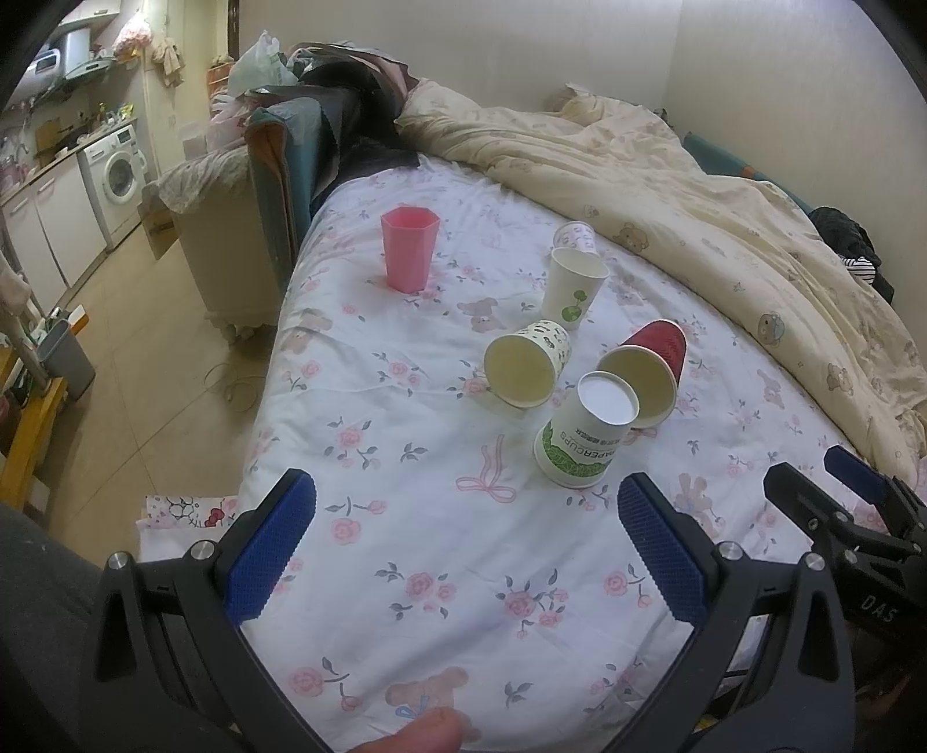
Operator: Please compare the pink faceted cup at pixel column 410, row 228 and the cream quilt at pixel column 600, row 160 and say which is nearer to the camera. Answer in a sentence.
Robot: Of the pink faceted cup at pixel column 410, row 228 and the cream quilt at pixel column 600, row 160, the shallower in depth is the pink faceted cup.
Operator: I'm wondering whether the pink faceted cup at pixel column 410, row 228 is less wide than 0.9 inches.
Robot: No
